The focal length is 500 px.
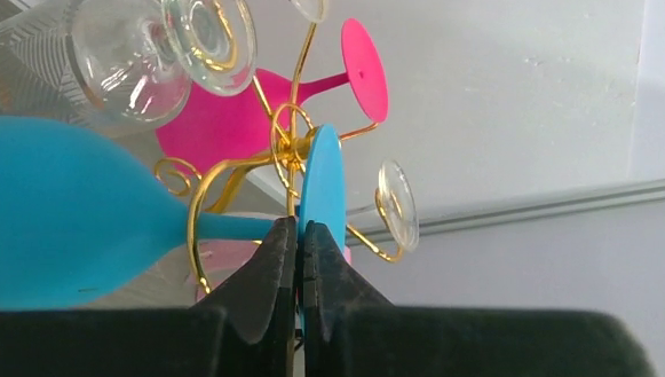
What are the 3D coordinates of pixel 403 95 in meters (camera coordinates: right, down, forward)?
(0.095, -0.127, 0.673)

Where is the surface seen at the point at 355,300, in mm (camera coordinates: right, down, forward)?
(4, 19, 84)

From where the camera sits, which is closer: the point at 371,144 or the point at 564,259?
the point at 371,144

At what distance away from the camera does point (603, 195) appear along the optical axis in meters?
0.942

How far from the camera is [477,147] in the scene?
0.803 m

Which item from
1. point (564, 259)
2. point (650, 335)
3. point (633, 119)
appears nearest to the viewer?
point (633, 119)

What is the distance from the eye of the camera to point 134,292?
0.560m

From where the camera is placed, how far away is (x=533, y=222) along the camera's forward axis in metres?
0.995

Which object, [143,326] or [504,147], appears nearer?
[143,326]

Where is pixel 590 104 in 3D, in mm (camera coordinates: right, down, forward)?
(359, -117, 703)

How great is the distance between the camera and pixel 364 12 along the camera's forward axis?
537mm

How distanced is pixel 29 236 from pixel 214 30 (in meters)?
0.111

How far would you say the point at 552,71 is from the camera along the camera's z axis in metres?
0.637

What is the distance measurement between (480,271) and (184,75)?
893 mm

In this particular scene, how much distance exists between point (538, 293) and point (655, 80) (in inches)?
17.30

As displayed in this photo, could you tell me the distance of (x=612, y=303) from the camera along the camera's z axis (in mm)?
885

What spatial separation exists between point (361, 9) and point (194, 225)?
1.454 ft

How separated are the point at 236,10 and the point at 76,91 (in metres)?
0.075

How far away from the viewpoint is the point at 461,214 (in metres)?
1.033

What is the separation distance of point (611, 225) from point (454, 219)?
0.281 meters

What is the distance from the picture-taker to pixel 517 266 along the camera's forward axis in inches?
38.38

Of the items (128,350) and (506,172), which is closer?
(128,350)

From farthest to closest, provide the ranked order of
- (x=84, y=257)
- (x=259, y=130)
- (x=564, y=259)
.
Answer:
(x=564, y=259), (x=259, y=130), (x=84, y=257)
